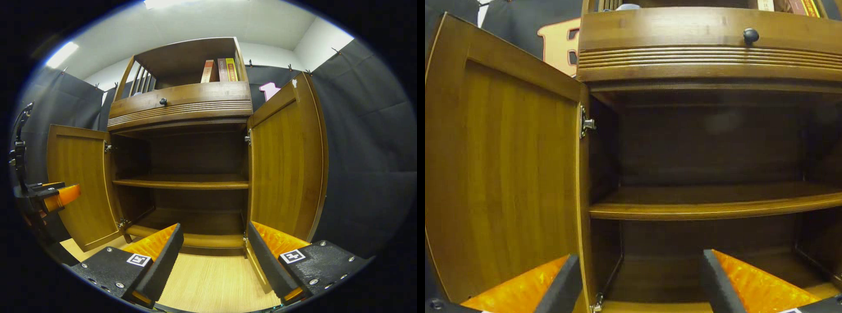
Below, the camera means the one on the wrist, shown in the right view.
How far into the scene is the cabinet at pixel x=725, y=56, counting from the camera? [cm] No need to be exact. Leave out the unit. 38
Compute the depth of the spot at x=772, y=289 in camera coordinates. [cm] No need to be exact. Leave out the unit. 9
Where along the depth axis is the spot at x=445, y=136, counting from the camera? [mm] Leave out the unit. 158
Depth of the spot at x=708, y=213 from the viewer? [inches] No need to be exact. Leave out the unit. 15
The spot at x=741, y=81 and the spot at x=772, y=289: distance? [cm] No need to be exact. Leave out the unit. 37
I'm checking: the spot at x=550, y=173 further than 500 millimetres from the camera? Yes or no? No
